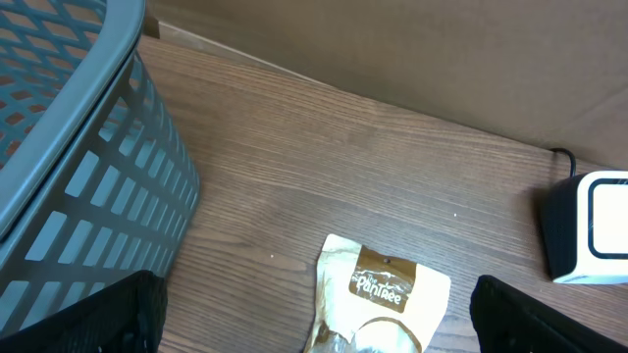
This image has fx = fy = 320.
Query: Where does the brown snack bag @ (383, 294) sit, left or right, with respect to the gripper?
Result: right
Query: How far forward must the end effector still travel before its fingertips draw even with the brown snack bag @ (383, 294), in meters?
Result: around 0.192 m
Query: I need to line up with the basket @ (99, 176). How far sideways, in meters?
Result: left by 0.126 m
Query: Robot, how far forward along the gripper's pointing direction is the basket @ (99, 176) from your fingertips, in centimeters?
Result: around 9.6 cm
